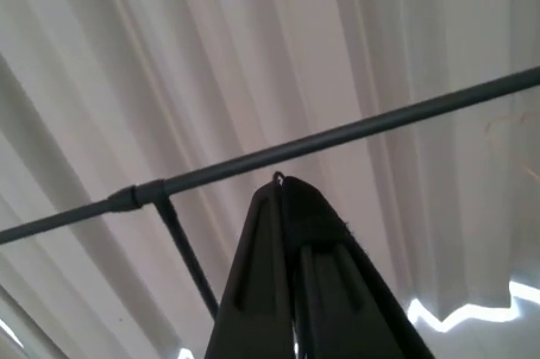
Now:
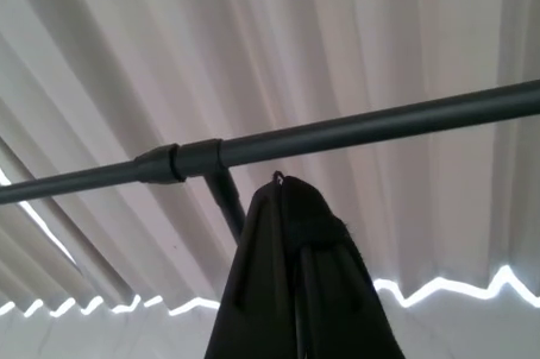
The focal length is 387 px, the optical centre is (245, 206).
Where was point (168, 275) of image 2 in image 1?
[114, 352]
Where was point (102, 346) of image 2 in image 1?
out of view
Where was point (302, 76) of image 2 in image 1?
[221, 151]
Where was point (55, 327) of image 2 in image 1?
out of view
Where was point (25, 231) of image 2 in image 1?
out of view
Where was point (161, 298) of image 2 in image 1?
out of view
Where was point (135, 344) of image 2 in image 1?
out of view
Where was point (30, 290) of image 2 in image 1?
out of view
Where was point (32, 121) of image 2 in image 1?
out of view
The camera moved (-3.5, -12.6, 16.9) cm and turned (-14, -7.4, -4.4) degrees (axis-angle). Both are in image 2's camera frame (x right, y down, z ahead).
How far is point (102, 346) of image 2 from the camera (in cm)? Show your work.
Match in image 1: out of view, so can't triangulate
Depth by eye: about 163.6 cm
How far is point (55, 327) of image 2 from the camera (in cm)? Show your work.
Match in image 1: out of view, so can't triangulate
Depth by eye: about 178.4 cm
